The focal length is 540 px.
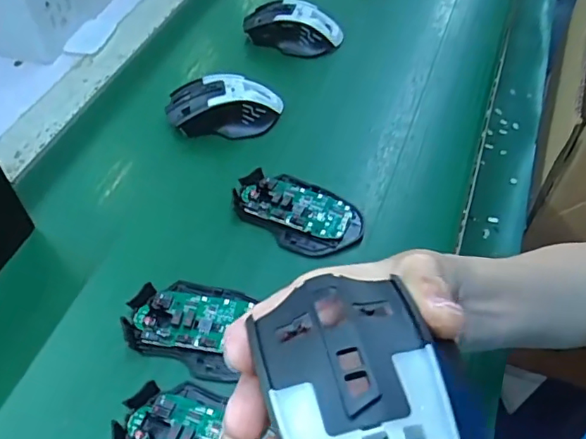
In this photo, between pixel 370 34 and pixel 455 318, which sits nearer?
pixel 455 318

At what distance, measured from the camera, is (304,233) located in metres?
0.459

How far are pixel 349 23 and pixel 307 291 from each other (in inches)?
21.24

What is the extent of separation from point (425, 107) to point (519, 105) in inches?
3.88

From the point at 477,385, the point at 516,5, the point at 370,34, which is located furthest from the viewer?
the point at 516,5

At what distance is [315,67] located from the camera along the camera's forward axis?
621 millimetres

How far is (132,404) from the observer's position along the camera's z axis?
0.355m

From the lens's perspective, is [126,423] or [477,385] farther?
[477,385]

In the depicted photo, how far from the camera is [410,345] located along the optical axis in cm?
16.8

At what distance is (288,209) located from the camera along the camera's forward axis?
0.470 meters

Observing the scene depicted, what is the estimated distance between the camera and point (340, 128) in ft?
1.833

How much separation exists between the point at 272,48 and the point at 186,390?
427 millimetres

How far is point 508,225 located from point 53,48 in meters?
0.533

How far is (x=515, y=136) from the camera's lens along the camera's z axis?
1.786 feet

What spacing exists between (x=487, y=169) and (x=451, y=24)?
259 mm

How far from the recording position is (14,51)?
0.654m

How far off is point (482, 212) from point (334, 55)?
0.264 metres

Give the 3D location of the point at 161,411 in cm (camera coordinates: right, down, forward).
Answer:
(-8.7, 12.8, 34.8)

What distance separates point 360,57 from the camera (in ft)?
2.063

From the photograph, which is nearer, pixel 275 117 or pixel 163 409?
pixel 163 409

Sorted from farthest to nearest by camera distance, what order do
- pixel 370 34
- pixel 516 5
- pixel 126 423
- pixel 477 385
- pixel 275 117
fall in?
pixel 516 5 → pixel 370 34 → pixel 275 117 → pixel 477 385 → pixel 126 423

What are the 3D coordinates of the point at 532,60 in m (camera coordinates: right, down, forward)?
(0.277, -0.181, 0.653)

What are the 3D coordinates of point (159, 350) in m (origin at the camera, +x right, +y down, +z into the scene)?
(-0.098, 0.096, 0.387)
